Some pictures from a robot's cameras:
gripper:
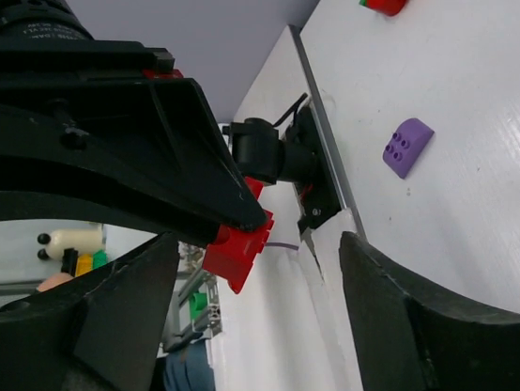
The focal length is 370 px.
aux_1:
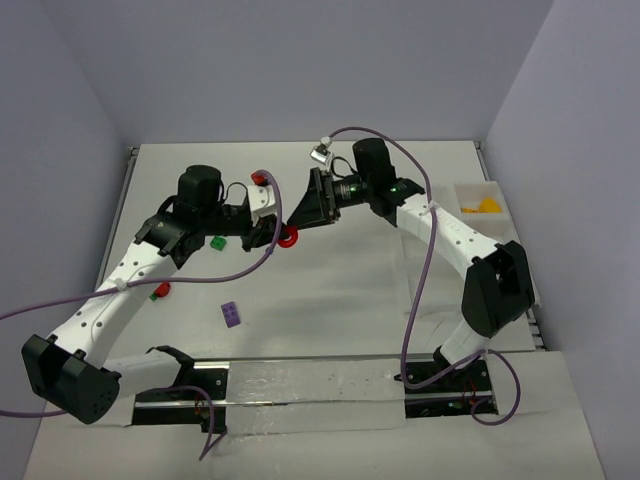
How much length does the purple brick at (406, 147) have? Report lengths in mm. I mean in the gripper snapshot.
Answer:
58
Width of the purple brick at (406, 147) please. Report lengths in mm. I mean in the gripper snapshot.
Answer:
36
